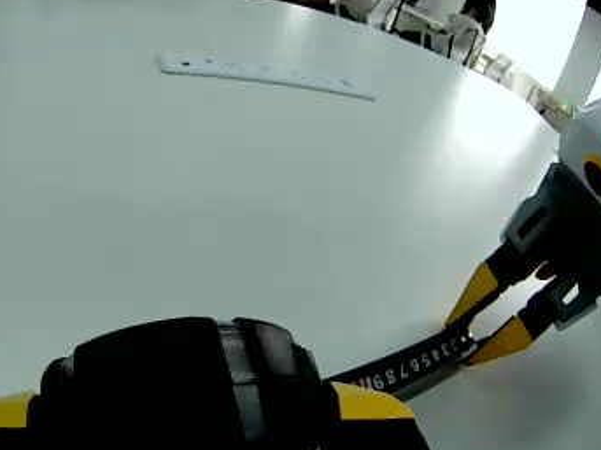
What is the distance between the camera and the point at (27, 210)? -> It's 16.8 cm away.
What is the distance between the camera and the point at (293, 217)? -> It's 24.7 cm away.
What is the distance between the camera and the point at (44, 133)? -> It's 21.5 cm away.
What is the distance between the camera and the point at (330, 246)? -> It's 24.1 cm away.
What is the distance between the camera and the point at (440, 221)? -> It's 31.8 cm away.
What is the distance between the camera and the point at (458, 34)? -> It's 290.5 cm away.
